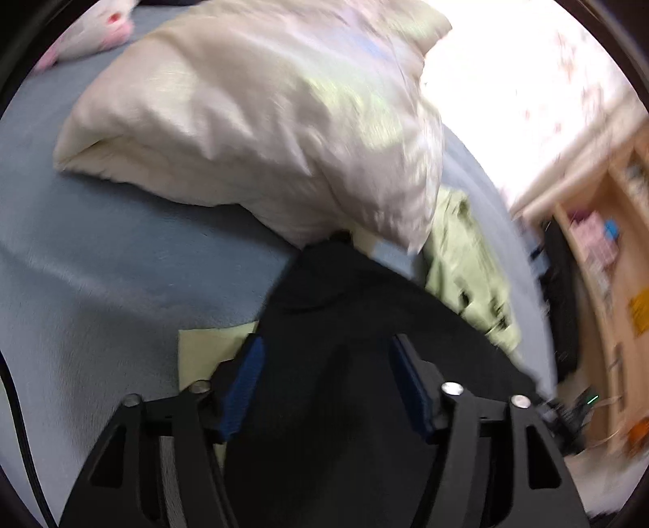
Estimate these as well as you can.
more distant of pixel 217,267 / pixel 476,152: pixel 476,152
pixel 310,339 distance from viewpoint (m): 0.15
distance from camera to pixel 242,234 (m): 0.16
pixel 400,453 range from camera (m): 0.12
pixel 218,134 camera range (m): 0.09
